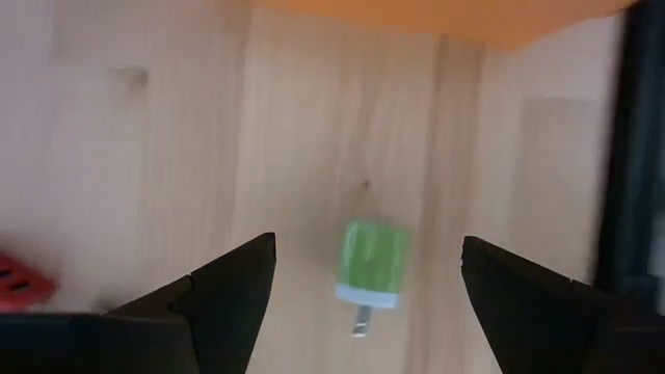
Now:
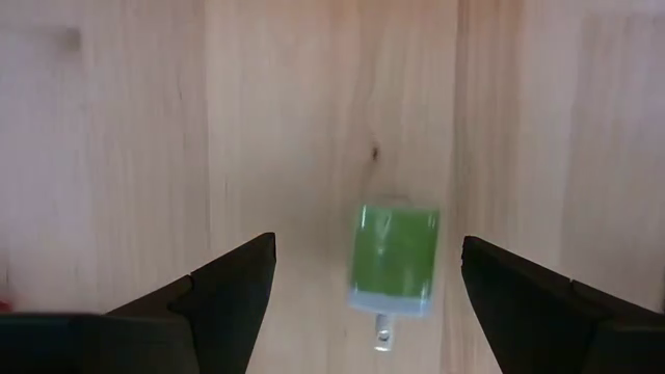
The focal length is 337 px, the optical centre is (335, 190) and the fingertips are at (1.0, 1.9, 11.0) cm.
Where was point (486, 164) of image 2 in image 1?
[449, 199]
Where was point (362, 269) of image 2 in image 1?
[352, 270]
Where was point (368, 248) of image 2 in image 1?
[357, 254]
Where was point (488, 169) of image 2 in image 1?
[451, 203]
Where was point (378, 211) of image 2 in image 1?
[366, 227]
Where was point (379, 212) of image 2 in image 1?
[367, 228]
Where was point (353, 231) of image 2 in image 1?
[345, 242]
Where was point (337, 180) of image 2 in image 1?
[333, 203]
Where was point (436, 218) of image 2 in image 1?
[407, 236]
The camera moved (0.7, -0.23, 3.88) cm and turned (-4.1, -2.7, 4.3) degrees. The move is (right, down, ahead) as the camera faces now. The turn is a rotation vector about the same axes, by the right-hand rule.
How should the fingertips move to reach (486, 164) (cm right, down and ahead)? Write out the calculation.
Match in image 1: (449, 199)
Lens distortion: small, but the parallax is too slight for a reliable depth
Estimated depth ≈ 13.4 cm
Right of the camera = (x - centre x) · depth / focal length = (486 - 335) · 13.4 / 337 = 6.0 cm
Down from the camera = (y - centre y) · depth / focal length = (164 - 190) · 13.4 / 337 = -1.0 cm
From the fingertips = (right, down, depth) - fingertips = (6.0, -1.0, 13.4) - (1.0, 1.9, 11.0) = (5.0, -2.9, 2.4) cm
If I closed now, would that point be between the fingertips? no
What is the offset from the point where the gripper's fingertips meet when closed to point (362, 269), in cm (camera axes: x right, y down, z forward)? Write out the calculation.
Match in image 1: (352, 270)
Lens distortion: small
Corrected for the turn = (352, 270) rotated by (4.1, 2.7, -4.3) degrees = (373, 243)
Shift in y = 243 - 269 = -26 px
Pixels from centre = 243 - 190 = 53 px
Depth = (focal length · move down - pixels from centre · move ahead) / shift = (337 · (-0.23) - 53 · 3.88) / (-26) = (-77.51 - 205.64) / (-26) = -283.15 / (-26) = 10.9 cm
Right of the camera = (x - centre x) · depth / focal length = (362 - 335) · 10.9 / 337 = 0.9 cm
Down from the camera = (y - centre y) · depth / focal length = (269 - 190) · 10.9 / 337 = 2.6 cm
From the fingertips = (right, down, depth) - fingertips = (0.9, 2.6, 10.9) - (1.0, 1.9, 11.0) = (-0.1, 0.7, -0.1) cm
If I closed now, would that point be between the fingertips? yes
